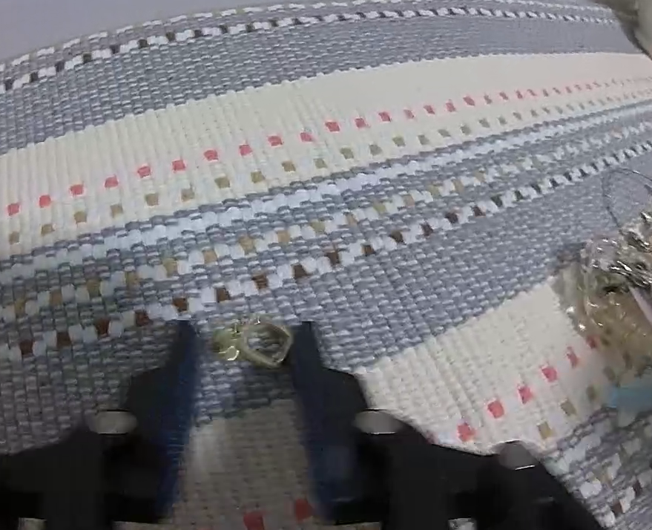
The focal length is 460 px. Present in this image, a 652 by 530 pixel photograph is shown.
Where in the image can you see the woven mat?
(187,168)

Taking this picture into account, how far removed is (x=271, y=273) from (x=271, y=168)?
0.044 metres

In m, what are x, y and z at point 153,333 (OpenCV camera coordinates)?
(-0.050, 0.021, 0.128)

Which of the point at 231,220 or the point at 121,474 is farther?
the point at 231,220

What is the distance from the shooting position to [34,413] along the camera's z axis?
107mm

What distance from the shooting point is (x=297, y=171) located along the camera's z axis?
168 millimetres

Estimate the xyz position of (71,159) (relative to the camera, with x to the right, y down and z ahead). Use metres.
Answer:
(-0.096, -0.039, 0.151)

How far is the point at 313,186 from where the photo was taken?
16.6cm

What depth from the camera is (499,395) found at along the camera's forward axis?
0.134 metres

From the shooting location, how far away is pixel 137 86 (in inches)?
6.74

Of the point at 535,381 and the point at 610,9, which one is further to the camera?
the point at 610,9

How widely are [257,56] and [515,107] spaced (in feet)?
0.443

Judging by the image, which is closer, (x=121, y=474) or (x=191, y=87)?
(x=121, y=474)

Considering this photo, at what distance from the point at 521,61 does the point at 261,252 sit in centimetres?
20.4

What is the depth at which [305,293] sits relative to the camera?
0.472 feet

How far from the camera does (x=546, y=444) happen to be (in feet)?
0.416

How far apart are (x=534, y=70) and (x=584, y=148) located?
0.205 ft

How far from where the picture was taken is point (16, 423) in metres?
0.104

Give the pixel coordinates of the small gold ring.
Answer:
(254, 344)
